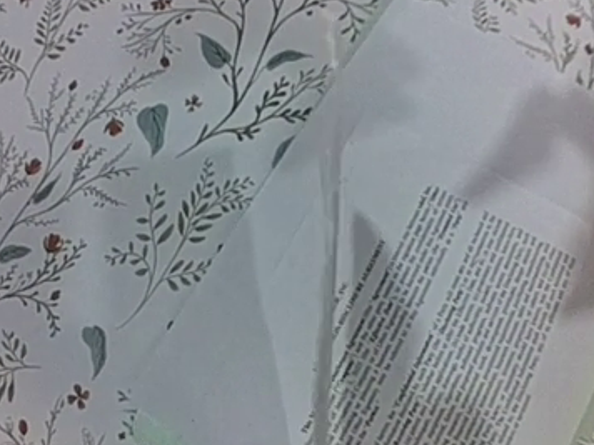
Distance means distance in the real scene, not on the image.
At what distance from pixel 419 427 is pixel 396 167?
13.9 centimetres

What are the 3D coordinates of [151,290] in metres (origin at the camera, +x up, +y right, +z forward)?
(-0.036, -0.077, 0.293)

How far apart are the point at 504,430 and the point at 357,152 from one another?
16.8cm

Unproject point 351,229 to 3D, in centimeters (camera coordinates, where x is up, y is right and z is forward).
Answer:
(-0.3, 2.8, 29.8)

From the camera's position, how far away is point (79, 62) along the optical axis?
344 mm

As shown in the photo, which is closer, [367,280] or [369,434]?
[369,434]

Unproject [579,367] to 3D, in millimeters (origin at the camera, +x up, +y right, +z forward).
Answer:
(-75, 149, 267)

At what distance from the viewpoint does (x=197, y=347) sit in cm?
28.0

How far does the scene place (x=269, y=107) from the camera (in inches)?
12.82

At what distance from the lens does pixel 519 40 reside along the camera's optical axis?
33.9cm

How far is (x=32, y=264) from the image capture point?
0.985 ft

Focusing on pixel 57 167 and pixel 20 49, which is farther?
pixel 20 49

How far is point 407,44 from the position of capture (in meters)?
0.336

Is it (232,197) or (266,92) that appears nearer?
(232,197)

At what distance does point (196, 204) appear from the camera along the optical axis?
308 mm

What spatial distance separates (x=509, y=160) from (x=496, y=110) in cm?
3.3

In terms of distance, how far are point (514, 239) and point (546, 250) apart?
0.019 m

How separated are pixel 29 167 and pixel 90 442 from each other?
0.167m

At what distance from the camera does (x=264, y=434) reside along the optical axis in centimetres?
26.4

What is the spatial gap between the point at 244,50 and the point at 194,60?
3.1 centimetres

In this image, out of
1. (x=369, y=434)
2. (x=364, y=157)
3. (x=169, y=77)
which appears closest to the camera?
(x=369, y=434)

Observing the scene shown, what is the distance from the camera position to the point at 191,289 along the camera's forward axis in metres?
0.293

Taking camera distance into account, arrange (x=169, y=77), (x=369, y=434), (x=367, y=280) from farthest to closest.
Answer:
(x=169, y=77) → (x=367, y=280) → (x=369, y=434)
